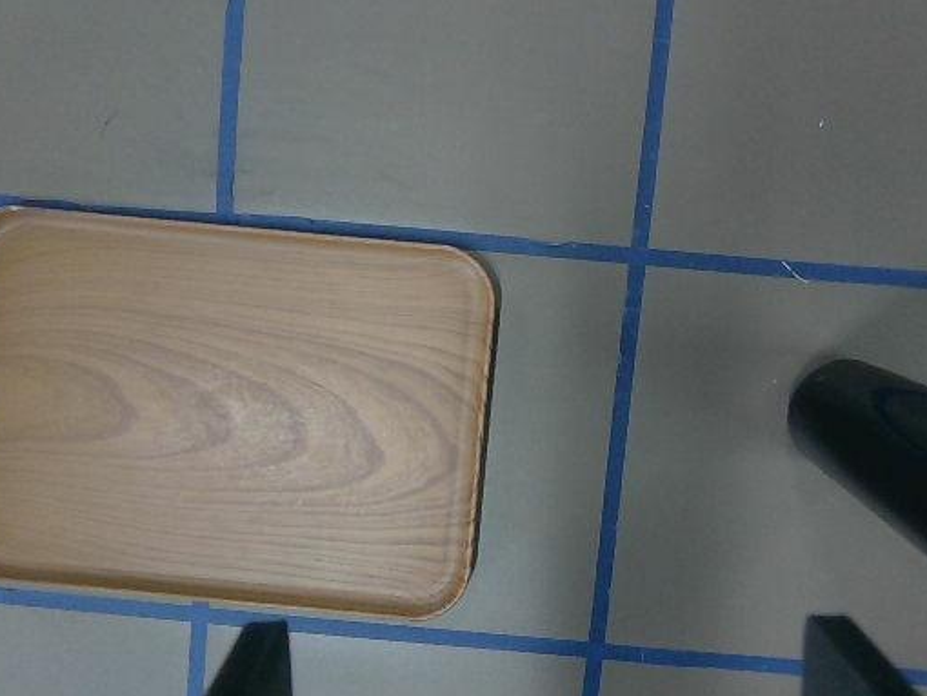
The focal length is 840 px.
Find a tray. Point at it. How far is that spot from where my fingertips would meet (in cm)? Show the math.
Where the fingertips would meet: pixel (541, 639), depth ~ 16.0 cm
Tray: pixel (209, 411), depth ~ 50.3 cm
Forward = object depth - fingertip depth = 50.3 - 16.0 = 34.3 cm
Right of the fingertips ~ -17.1 cm
Down from the fingertips ~ -1.3 cm
Straight-line distance = sqrt(forward**2 + right**2 + down**2) = sqrt(34.3**2 + (-17.1)**2 + (-1.3)**2) = 38.3 cm
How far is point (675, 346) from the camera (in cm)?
49.8
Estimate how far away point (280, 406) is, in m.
0.502
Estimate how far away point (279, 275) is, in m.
0.496
